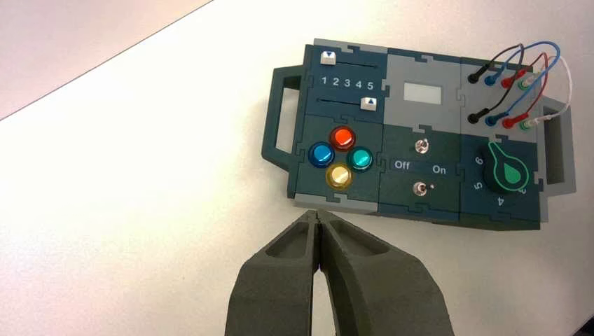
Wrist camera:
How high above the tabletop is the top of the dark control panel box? around 10.7 centimetres
